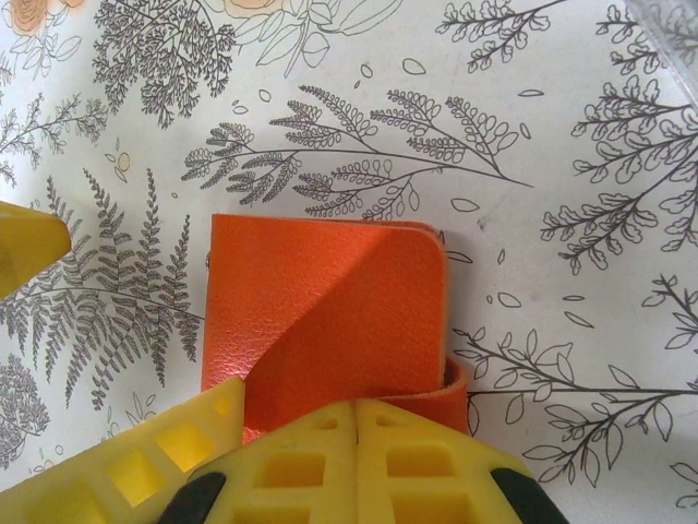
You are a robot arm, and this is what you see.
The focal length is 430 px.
Query: vertical offset, wrist-cam image, gripper line to the card holder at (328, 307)
I need it in m. Reply in plain English.
Result: It's 0.023 m up.
Query: How far forward, along the gripper's axis, is the card holder from the tips of the jaws in m? Reply in plain English.
Result: 0.012 m from the fingertips.
Query: How far do the fingertips need to slide left or right to match up with the card holder in m? Reply in plain English.
Result: For the card holder: 0.006 m to the left.
